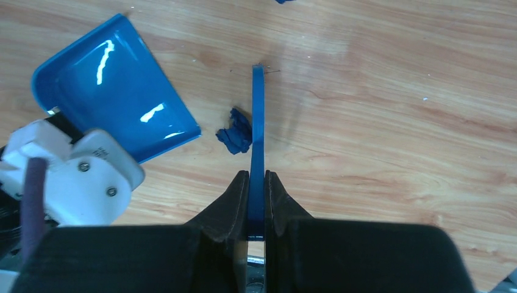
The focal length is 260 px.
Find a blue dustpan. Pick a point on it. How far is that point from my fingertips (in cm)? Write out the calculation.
Where the fingertips would meet: at (245, 177), depth ≈ 14.9 cm
Blue dustpan: at (101, 80), depth ≈ 24.7 cm
Forward = object depth - fingertip depth = 24.7 - 14.9 = 9.8 cm
Right of the fingertips ≈ -14.1 cm
Down from the fingertips ≈ -7.9 cm
Total distance = √(forward² + right² + down²) = √(9.8² + (-14.1)² + (-7.9)²) = 18.9 cm
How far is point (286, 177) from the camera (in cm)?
30.1
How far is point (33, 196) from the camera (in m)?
0.104
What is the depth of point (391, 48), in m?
0.226
